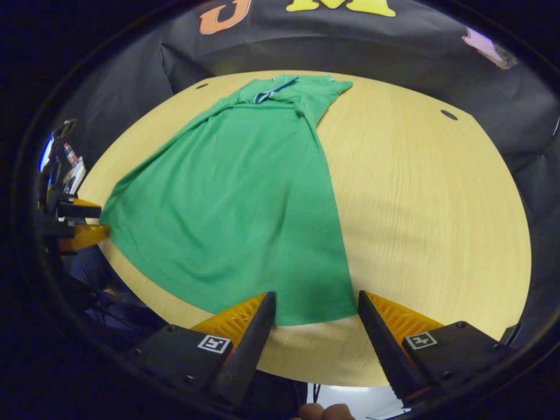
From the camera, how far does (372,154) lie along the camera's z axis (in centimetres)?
21.0

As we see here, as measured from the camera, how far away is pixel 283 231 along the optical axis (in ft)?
0.55

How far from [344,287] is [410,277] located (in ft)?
0.21

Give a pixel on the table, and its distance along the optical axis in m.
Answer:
(434,203), 0.160 m

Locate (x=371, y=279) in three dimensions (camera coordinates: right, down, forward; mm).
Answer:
(76, 67, 135)

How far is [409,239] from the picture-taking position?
14.6cm

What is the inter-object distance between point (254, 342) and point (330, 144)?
24.9 cm

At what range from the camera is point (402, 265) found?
135 mm

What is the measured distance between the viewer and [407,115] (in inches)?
10.52

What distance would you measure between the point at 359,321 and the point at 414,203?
0.15m

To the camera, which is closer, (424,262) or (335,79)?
(424,262)

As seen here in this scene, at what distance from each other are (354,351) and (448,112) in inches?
24.88

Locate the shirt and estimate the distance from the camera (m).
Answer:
(242, 193), 0.194 m

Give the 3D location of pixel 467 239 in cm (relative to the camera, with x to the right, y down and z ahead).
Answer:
(20.9, 3.7, 12.9)

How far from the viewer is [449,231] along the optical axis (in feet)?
0.46

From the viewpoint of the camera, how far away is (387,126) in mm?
244

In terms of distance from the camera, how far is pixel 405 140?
0.729 feet

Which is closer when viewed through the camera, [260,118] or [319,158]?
[319,158]

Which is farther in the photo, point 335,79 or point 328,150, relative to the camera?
point 335,79
